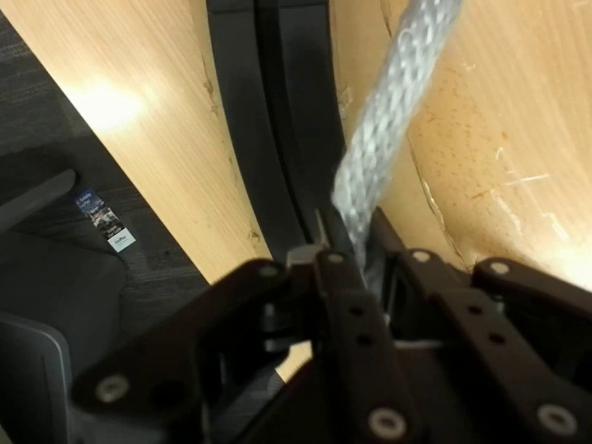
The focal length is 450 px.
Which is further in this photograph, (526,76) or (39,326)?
(39,326)

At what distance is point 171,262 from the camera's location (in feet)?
4.799

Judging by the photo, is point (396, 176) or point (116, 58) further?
point (116, 58)

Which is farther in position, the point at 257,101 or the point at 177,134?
the point at 177,134

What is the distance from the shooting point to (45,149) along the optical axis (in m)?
1.346

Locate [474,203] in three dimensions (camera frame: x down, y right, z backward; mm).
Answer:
(-13, 130, -334)

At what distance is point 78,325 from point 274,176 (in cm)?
106.5

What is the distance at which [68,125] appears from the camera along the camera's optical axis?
1.301m

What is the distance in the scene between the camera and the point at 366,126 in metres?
0.153

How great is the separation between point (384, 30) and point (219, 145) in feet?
0.493

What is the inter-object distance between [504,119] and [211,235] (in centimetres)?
23.5

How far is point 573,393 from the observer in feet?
0.255

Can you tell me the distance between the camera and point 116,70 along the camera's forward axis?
0.328 metres

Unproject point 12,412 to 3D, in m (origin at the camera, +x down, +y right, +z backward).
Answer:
(0.485, -0.720, -1.123)

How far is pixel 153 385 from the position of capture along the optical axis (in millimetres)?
83

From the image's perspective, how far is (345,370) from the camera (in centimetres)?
8.1

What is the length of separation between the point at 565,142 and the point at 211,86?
247 mm

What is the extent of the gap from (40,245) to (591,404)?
5.052 ft

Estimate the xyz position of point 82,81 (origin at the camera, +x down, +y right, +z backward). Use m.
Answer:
(-0.106, -0.162, -0.334)

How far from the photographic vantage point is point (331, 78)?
9.58 inches

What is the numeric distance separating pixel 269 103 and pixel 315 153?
3.8cm

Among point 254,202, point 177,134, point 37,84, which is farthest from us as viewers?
point 37,84

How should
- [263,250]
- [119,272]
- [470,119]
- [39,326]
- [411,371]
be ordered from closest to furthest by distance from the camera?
[411,371] < [470,119] < [263,250] < [39,326] < [119,272]
